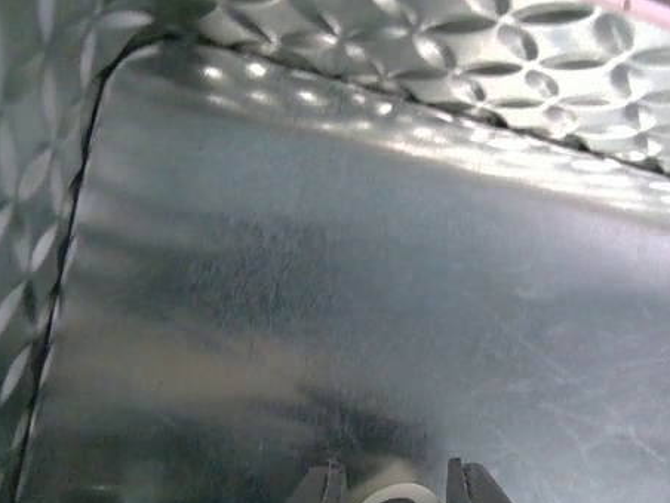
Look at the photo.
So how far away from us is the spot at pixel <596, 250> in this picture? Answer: 11.1 cm
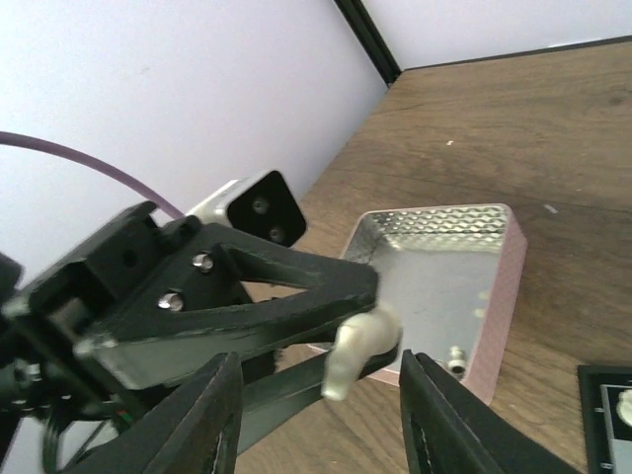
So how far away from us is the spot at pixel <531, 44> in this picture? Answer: 54.4 cm
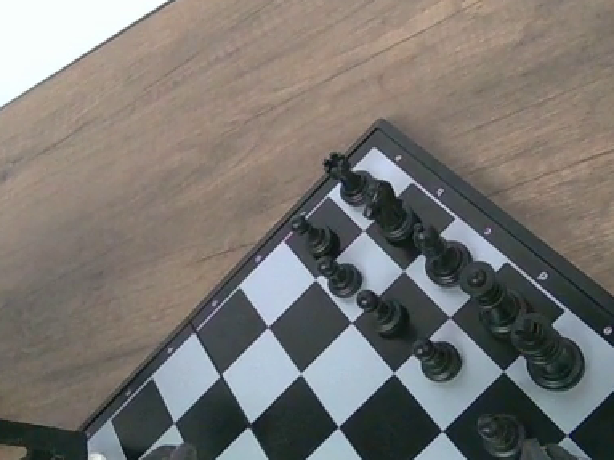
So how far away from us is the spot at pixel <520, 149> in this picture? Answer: 28.3 cm
